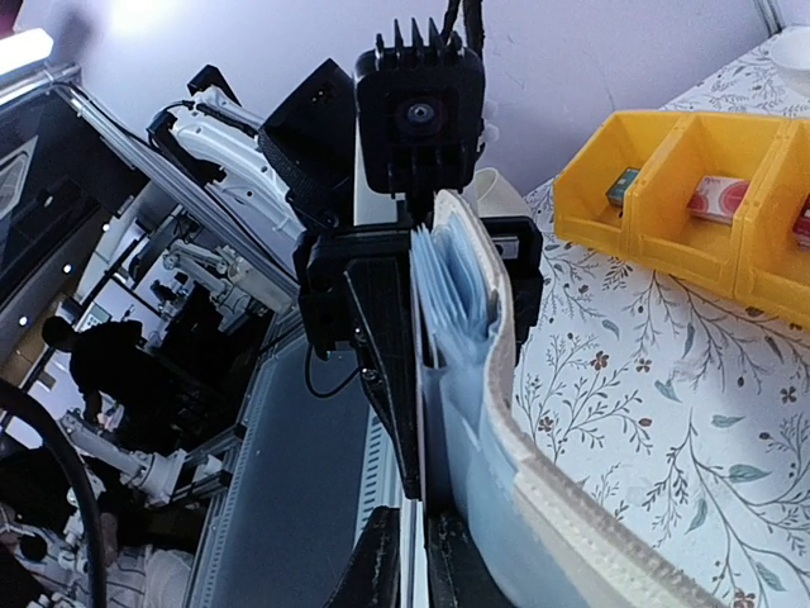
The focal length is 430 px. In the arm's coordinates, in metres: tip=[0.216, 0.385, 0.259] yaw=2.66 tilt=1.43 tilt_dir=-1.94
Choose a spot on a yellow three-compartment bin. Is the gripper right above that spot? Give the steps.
Yellow three-compartment bin: at (749, 260)
Going straight down, the gripper lands: below the picture
Gap right in the picture ≈ 0.181 m
Gap up in the picture ≈ 0.174 m
Picture right, in the arm's axes = (cos(yaw), sin(yaw)) = (cos(2.66), sin(2.66)) = (-0.886, 0.463)
Picture up, in the arm's axes = (-sin(yaw), cos(yaw)) = (-0.463, -0.886)
Move = gap right × picture right + gap up × picture up = 0.181 × (-0.886, 0.463) + 0.174 × (-0.463, -0.886) = (-0.241, -0.070) m
Target = tip + move = (0.216, 0.385) + (-0.241, -0.070) = (-0.025, 0.315) m
Length of the move = √((-0.241)² + (-0.070)²) = 0.251 m
Lined up (within 0.02 m)? 0.251 ≥ 0.02, so no
